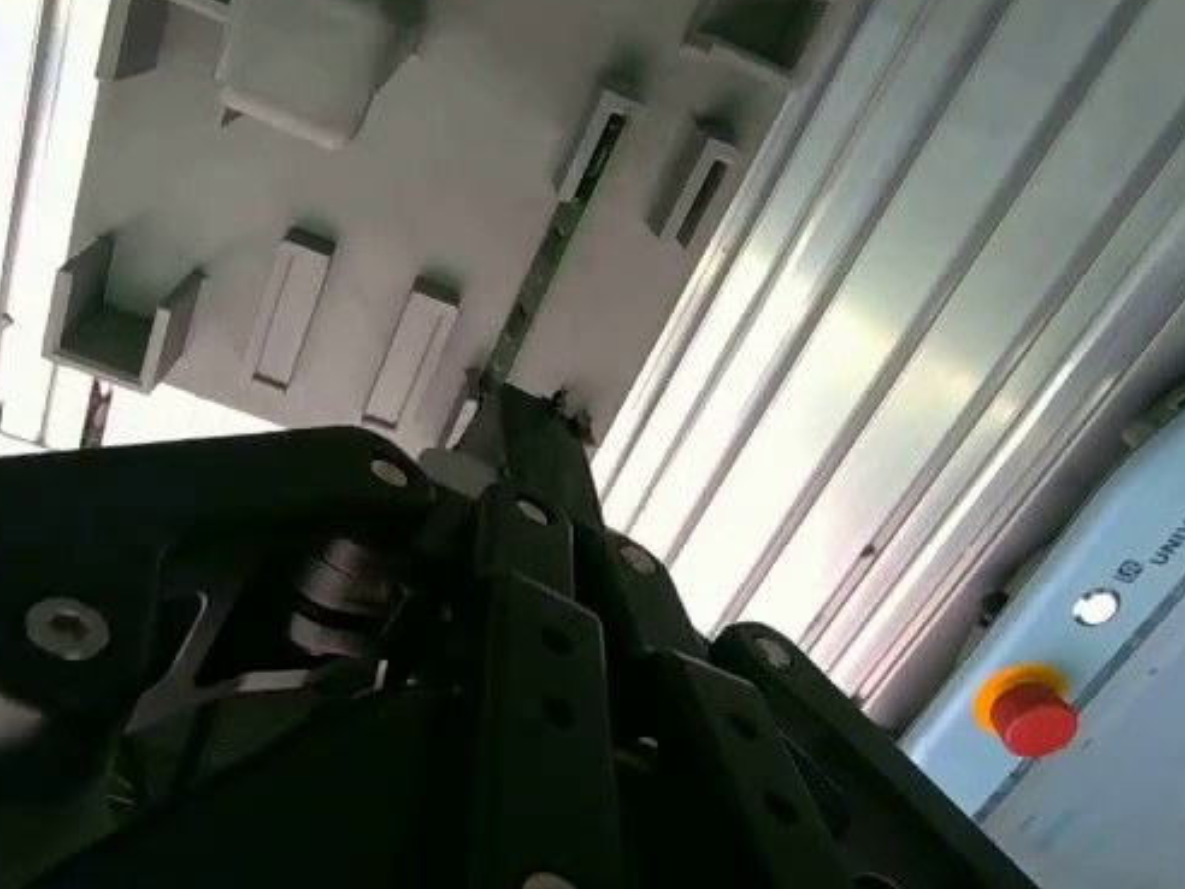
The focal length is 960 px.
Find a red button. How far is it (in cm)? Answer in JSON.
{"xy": [1034, 721], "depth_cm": 36.8}
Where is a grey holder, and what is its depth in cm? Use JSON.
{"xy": [124, 348], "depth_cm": 33.1}
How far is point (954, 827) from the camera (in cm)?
9.9
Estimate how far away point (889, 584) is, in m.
0.411
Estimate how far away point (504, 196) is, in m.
0.324
